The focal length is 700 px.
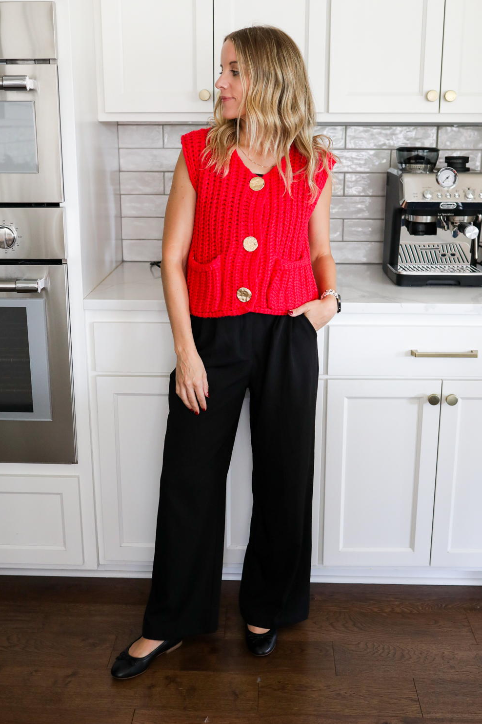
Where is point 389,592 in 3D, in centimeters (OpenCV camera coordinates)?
(45, 71, 214)

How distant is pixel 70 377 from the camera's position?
6.35 feet

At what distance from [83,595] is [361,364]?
42.6 inches

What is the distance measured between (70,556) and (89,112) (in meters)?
1.31

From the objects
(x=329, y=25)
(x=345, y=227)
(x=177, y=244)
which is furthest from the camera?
(x=345, y=227)

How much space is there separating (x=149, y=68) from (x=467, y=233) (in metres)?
1.05

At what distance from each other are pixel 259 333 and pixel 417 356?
0.52m

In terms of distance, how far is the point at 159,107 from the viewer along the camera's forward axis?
6.73 ft

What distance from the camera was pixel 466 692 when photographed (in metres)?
1.72

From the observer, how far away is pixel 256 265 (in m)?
1.62

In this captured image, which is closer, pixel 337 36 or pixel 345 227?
pixel 337 36

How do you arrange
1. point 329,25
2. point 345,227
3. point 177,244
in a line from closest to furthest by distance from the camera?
point 177,244, point 329,25, point 345,227

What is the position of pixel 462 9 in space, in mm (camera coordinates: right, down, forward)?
(626, -997, 1977)

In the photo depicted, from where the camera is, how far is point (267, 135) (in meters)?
1.56

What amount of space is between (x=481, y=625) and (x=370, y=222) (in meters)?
1.34

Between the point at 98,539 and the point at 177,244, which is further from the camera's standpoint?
the point at 98,539

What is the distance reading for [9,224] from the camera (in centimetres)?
183

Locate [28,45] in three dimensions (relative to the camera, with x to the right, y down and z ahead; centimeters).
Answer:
(-53, -78, 172)

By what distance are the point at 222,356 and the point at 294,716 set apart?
0.86m

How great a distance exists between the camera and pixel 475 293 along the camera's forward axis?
6.67ft

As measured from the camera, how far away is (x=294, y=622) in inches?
75.9

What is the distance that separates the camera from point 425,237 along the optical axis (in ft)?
7.09
